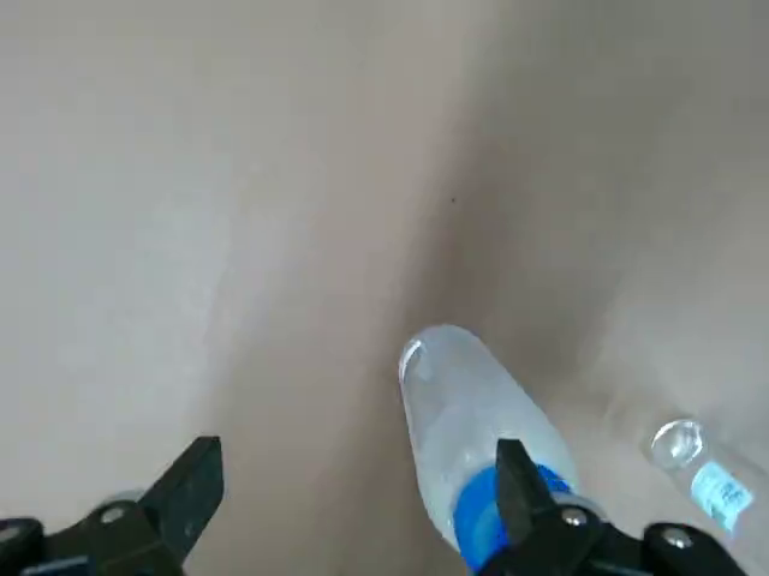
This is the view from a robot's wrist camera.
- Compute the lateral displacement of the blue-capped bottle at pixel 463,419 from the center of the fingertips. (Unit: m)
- 0.046 meters right
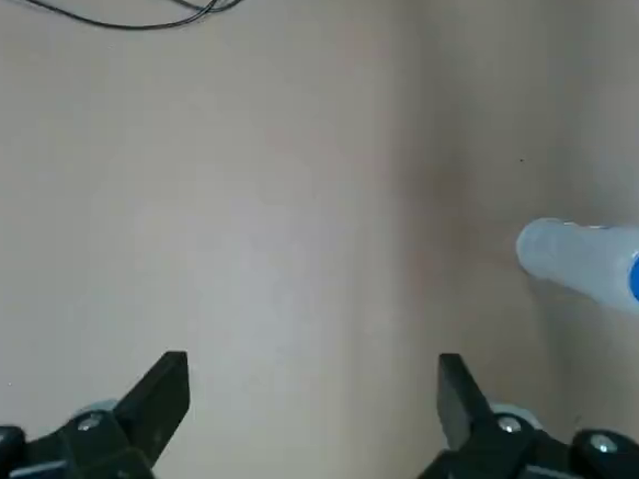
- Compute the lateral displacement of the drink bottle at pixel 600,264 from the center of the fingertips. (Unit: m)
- 0.270 meters right
